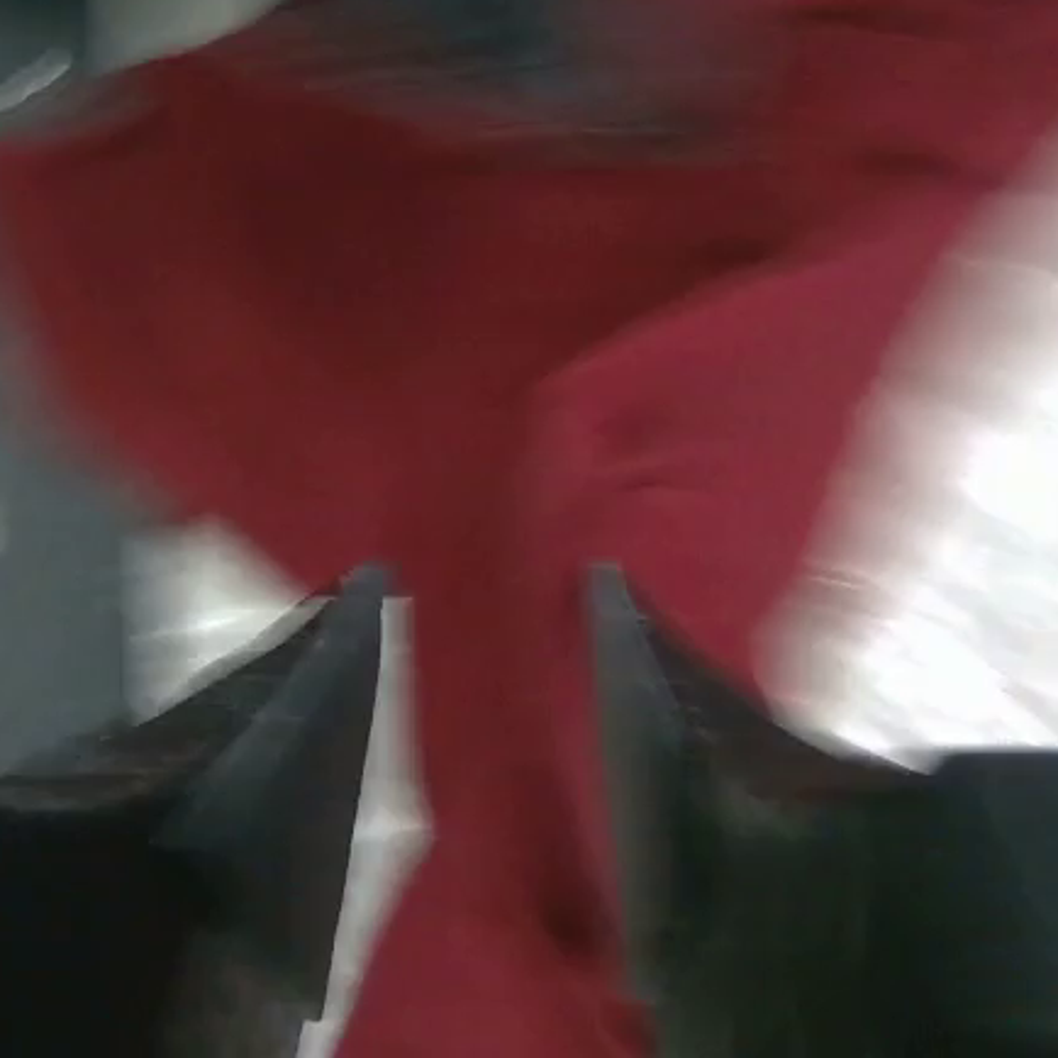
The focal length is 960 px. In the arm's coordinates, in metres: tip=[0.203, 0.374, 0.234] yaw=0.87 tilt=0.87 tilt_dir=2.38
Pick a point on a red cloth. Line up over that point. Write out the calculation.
Red cloth: pixel (366, 332)
Going straight down, the gripper lands at: (470, 516)
Gap right in the image ≈ -0.038 m
Gap up in the image ≈ 0.069 m
Image right, in the arm's axes = (cos(yaw), sin(yaw)) = (cos(0.87), sin(0.87)) = (0.645, 0.764)
Image up, in the arm's axes = (-sin(yaw), cos(yaw)) = (-0.764, 0.645)
Move = gap right × image right + gap up × image up = -0.038 × (0.645, 0.764) + 0.069 × (-0.764, 0.645) = (-0.077, 0.015) m
Goal = tip + move = (0.203, 0.374) + (-0.077, 0.015) = (0.126, 0.389) m
Distance to move = √((-0.077)² + 0.015²) = 0.078 m
Lined up to begin with (within 0.02 m)? 0.078 ≥ 0.02, so no
